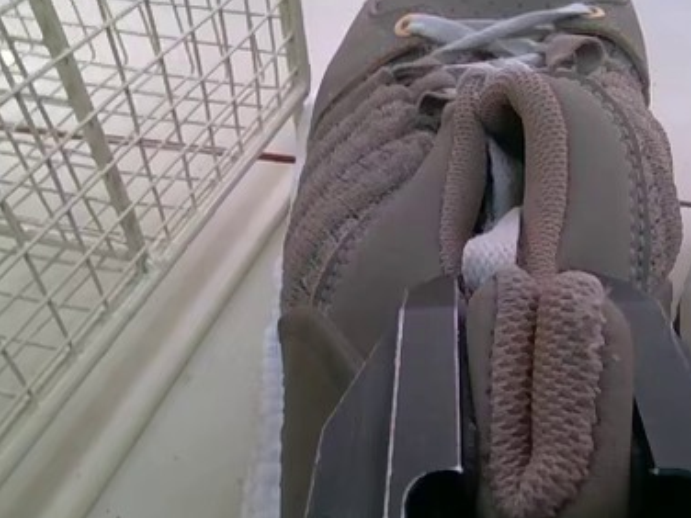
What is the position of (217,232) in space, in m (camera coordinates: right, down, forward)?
(-0.040, -0.008, 0.228)

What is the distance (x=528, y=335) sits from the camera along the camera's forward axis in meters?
0.070

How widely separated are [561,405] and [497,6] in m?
0.119

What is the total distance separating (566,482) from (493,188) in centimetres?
5.4

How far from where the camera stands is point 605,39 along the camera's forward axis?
0.148 m

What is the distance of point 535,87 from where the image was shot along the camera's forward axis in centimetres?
10.1

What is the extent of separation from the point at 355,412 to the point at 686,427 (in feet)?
0.096

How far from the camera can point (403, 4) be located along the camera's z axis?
0.168 m

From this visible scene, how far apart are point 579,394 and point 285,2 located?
0.607ft

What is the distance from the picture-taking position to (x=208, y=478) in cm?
16.9

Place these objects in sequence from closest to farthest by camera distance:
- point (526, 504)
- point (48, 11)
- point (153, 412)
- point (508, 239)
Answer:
point (526, 504)
point (508, 239)
point (48, 11)
point (153, 412)

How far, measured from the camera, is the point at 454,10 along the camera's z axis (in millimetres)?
161

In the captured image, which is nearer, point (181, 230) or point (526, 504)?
point (526, 504)

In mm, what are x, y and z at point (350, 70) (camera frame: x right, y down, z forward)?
(1, -41, 158)

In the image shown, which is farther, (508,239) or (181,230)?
(181,230)

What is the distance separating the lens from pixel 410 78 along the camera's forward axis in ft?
0.472

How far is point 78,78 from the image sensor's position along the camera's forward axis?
147 mm

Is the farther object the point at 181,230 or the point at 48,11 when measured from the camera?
the point at 181,230

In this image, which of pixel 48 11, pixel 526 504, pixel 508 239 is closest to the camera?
pixel 526 504

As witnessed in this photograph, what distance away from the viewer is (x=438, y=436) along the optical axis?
5.9 centimetres

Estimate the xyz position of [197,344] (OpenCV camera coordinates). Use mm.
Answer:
(-40, 23, 198)
